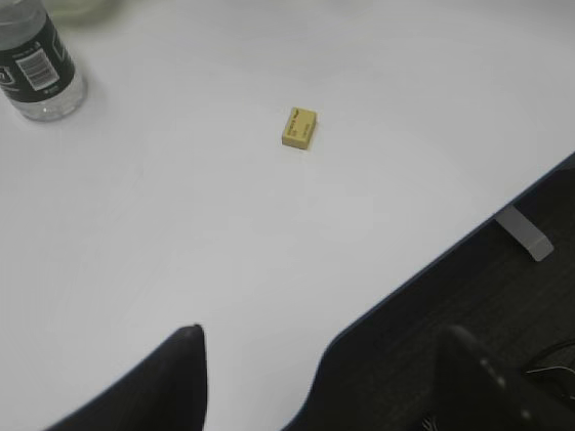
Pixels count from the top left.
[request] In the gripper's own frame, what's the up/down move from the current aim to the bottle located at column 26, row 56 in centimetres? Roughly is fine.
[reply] 6 cm up
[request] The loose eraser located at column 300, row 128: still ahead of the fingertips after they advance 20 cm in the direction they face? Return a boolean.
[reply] true
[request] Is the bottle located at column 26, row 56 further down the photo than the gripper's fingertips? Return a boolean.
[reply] false
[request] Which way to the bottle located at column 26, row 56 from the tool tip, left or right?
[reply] left
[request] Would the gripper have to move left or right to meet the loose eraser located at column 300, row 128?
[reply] left
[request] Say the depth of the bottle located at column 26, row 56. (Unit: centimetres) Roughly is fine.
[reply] about 35 cm
